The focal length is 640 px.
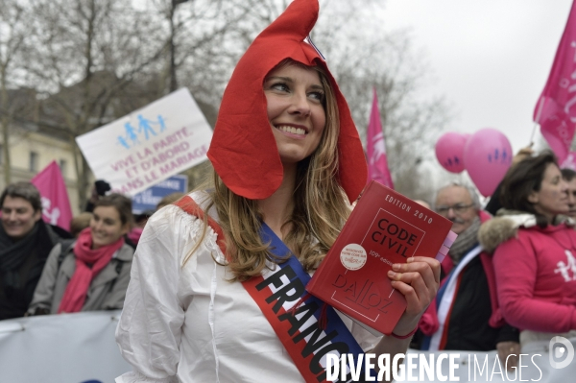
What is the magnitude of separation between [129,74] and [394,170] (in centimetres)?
2226

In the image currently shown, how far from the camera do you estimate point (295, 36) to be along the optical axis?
80.3 inches

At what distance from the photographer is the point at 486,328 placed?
376 centimetres

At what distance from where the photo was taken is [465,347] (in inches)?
149

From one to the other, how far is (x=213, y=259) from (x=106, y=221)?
128 inches

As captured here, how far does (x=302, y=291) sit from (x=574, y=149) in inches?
1216

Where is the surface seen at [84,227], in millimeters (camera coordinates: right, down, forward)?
(-2000, 348, 6266)

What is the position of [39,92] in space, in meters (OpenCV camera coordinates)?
(-6.04, -2.41, 15.55)

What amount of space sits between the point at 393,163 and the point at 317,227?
32552mm

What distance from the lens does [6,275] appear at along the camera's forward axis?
4594 millimetres

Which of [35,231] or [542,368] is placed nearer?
[542,368]

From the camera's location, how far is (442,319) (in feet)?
12.8

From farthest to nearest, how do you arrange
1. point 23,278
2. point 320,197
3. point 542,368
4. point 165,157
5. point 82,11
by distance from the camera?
point 82,11 → point 165,157 → point 23,278 → point 542,368 → point 320,197

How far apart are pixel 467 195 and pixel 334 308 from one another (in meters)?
3.21

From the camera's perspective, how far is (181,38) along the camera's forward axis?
49.7 ft

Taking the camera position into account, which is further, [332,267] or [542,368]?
[542,368]

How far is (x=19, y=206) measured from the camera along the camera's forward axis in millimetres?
4953

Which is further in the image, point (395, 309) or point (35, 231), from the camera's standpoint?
point (35, 231)

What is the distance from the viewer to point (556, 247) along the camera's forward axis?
3469mm

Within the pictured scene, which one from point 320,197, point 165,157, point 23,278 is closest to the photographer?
point 320,197

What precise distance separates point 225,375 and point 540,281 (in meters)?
2.26

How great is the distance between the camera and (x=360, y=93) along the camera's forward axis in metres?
24.5

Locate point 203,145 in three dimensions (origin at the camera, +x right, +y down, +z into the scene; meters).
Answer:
(-0.92, -0.50, 6.91)
